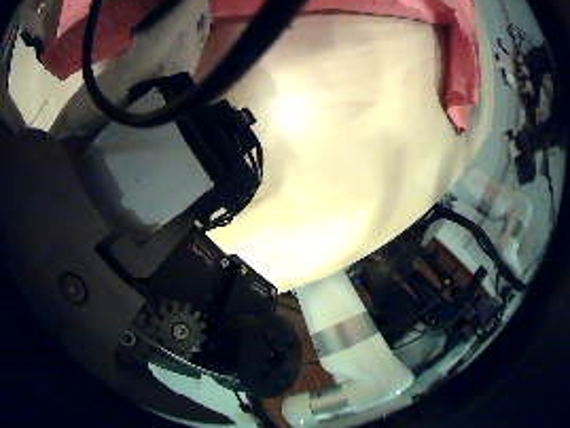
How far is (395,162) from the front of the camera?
140mm

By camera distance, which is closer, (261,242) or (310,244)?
(261,242)

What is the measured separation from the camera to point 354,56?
0.065m

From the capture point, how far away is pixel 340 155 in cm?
11.4

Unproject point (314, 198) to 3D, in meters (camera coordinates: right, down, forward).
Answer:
(0.025, -0.012, 0.135)

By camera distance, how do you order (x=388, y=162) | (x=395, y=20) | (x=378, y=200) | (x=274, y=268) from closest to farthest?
1. (x=395, y=20)
2. (x=388, y=162)
3. (x=378, y=200)
4. (x=274, y=268)

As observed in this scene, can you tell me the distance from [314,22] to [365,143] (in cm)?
9.7

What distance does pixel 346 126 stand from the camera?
99mm

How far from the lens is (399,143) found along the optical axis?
126 mm

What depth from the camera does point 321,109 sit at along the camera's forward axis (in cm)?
8.5

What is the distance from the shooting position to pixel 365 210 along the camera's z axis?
0.566ft

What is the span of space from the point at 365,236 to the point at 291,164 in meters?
0.160

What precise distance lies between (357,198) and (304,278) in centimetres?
14.3

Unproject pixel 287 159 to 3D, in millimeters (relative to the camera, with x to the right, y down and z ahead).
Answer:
(2, -36, 104)

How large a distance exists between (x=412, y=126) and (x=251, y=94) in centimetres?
15.7

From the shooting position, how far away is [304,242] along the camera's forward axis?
0.174 metres

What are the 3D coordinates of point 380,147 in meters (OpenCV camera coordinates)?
(0.086, -0.051, 0.121)

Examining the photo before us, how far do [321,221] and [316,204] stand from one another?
2.4cm

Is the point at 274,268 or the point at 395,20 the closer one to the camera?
the point at 395,20

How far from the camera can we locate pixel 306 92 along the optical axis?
76mm

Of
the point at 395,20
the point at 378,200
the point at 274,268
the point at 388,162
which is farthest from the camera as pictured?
the point at 274,268

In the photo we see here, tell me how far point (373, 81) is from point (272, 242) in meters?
0.162
